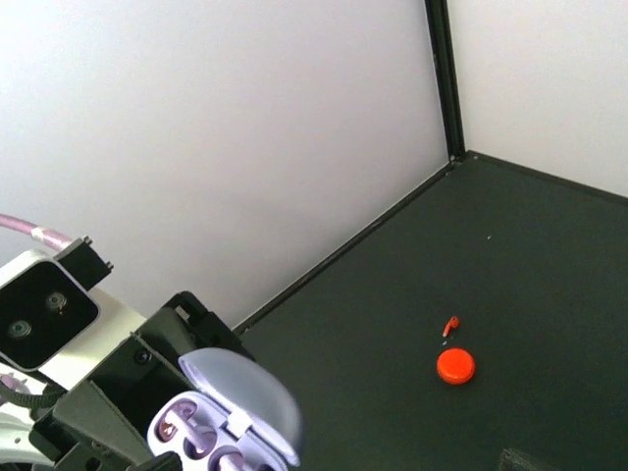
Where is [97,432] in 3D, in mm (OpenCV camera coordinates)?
(-88, 81, 175)

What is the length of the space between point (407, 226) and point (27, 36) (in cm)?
64.6

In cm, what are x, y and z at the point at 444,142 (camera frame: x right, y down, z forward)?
(30.6, -21.6, 97.8)

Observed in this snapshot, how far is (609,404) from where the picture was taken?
0.48m

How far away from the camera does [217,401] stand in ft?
0.52

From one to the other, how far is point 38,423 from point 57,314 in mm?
52

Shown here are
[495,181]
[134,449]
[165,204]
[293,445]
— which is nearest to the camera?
[293,445]

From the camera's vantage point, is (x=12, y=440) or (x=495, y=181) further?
(x=495, y=181)

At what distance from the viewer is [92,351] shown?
215 millimetres

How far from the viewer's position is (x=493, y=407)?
0.52m

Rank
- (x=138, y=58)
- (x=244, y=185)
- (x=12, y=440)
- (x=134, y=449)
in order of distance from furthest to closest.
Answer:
(x=244, y=185), (x=138, y=58), (x=12, y=440), (x=134, y=449)

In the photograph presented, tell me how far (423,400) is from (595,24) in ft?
1.93

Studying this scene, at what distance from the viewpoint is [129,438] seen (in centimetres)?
17.1

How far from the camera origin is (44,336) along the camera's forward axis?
20.1 centimetres

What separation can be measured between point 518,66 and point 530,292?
404 mm

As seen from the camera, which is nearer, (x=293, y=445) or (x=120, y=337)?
(x=293, y=445)

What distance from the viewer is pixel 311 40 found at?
699 mm

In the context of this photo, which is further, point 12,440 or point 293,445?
point 12,440

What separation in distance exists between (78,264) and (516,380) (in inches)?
20.72

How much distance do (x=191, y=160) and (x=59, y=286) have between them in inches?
19.35

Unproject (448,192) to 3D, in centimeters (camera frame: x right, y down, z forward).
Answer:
(27.7, -8.7, 85.9)

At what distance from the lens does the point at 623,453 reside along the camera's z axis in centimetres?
44.1

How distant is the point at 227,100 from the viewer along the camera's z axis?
660 mm
